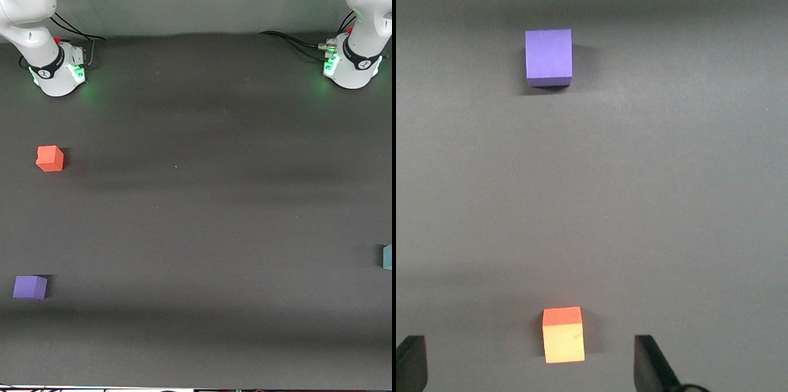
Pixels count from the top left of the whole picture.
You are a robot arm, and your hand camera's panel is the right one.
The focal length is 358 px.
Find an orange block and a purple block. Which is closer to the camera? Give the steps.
Orange block: at (563, 336), depth ≈ 55.0 cm
Purple block: at (550, 57), depth ≈ 47.2 cm
Comparison: 47.2 < 55.0
Closer: purple block
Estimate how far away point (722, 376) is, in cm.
61.1
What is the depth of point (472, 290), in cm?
59.3
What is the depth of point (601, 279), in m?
0.585
